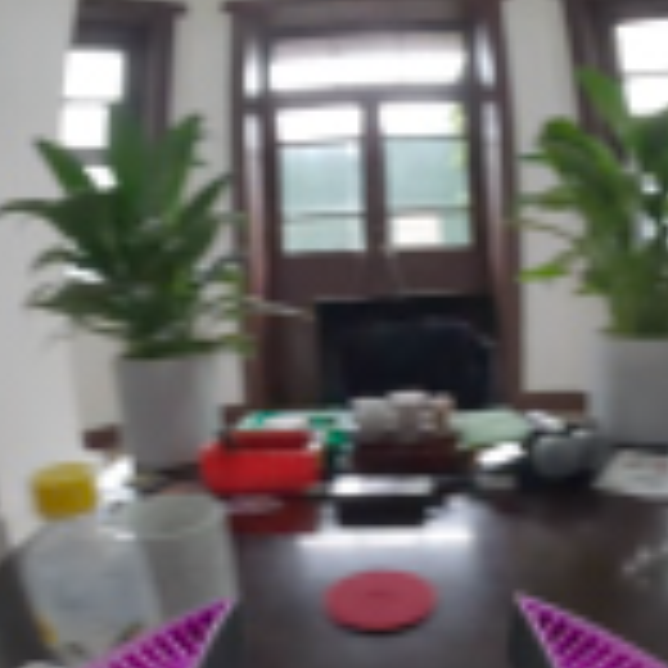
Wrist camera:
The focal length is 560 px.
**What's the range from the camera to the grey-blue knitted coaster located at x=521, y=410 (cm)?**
Not in this picture

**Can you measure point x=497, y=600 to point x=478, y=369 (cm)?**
82.7 cm

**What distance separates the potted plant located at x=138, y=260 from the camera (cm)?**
64.1 cm

